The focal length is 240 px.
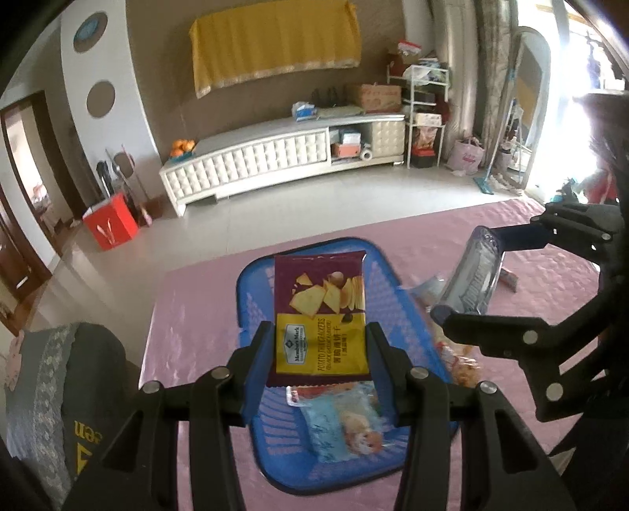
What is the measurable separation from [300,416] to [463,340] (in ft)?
0.821

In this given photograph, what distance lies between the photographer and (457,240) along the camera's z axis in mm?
473

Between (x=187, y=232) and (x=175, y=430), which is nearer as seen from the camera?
(x=175, y=430)

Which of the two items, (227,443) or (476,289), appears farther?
(476,289)

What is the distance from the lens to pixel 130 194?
1.456 metres

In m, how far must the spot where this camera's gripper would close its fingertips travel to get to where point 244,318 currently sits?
0.140

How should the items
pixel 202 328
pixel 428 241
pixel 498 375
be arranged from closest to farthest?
pixel 498 375 < pixel 202 328 < pixel 428 241

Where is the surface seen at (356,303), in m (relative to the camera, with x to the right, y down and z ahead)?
(0.020, 0.021, 0.126)

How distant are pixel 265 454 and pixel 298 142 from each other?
1589 mm

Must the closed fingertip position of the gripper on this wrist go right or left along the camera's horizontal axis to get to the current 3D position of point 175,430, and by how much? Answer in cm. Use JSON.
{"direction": "left", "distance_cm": 4.9}

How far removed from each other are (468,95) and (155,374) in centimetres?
228.9

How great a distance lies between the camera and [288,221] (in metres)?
1.347

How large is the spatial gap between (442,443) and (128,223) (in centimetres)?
203.9

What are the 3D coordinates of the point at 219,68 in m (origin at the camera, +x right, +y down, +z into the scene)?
(-0.661, -1.308, 1.110)

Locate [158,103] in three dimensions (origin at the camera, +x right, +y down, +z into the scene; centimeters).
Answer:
(-118.8, -119.0, 118.7)

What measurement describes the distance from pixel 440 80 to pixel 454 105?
0.881 ft

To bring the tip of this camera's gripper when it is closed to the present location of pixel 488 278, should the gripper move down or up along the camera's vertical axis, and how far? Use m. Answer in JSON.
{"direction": "up", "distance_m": 0.026}

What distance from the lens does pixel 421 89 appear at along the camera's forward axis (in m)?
1.260

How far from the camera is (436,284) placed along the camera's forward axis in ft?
1.225

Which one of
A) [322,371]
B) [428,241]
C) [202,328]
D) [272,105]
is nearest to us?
[322,371]

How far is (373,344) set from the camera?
106 mm

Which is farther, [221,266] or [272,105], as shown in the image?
[272,105]

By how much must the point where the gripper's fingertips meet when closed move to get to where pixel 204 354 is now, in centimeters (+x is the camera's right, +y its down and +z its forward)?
(-18.7, 11.4, 21.2)

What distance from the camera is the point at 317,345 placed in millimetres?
118

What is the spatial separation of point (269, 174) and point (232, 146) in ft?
1.067

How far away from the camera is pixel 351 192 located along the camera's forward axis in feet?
4.916

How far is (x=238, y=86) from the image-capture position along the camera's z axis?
1302 millimetres
